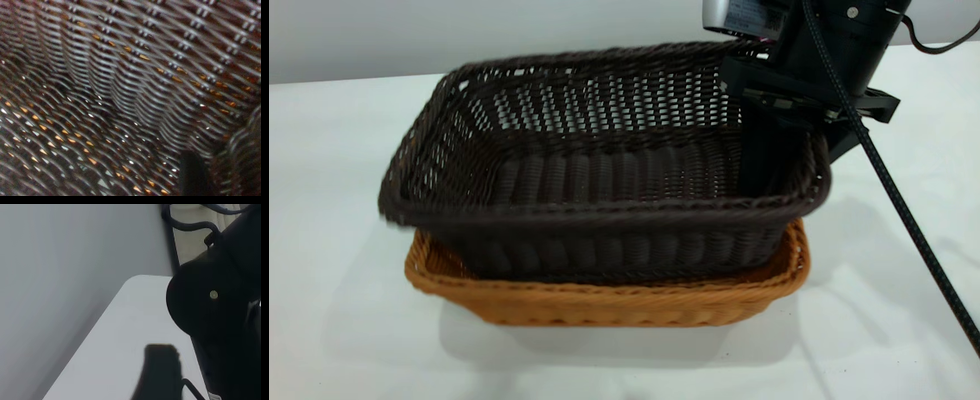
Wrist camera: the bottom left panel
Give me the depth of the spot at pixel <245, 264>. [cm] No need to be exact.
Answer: 36 cm
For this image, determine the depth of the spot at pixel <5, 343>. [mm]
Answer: 866 mm
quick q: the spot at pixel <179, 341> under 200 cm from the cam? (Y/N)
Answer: Y
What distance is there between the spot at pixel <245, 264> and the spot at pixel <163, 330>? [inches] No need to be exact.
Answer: 20 in
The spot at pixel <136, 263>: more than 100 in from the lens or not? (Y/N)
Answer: N
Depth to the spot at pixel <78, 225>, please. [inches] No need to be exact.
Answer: 41 in
